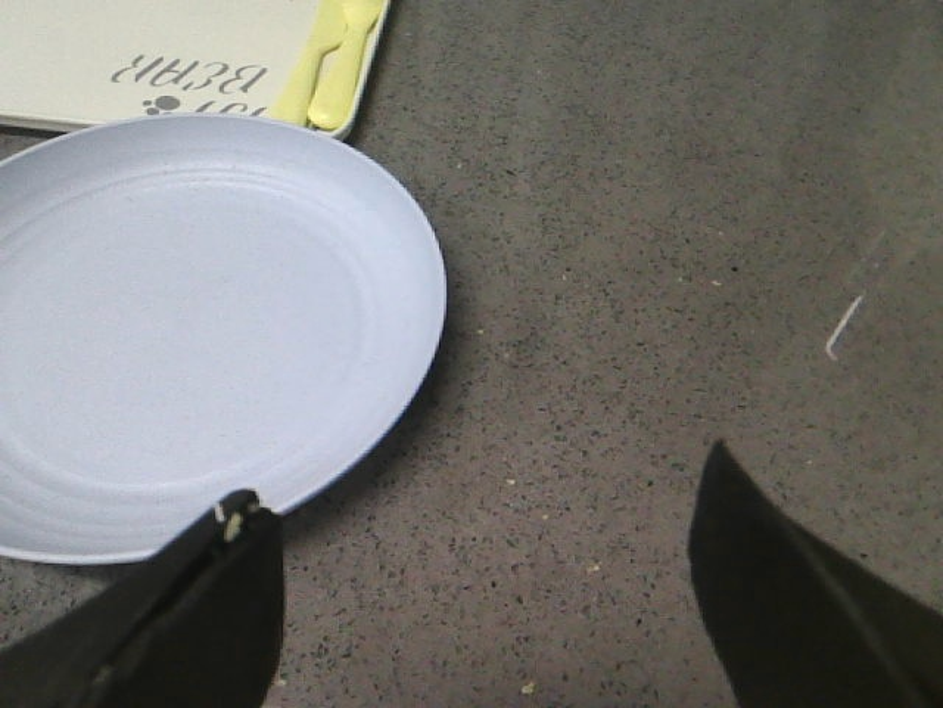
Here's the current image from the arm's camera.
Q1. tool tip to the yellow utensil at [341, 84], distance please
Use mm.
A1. 357 mm.

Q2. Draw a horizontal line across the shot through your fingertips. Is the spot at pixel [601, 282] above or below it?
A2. Above.

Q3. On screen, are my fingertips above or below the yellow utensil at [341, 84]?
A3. Below.

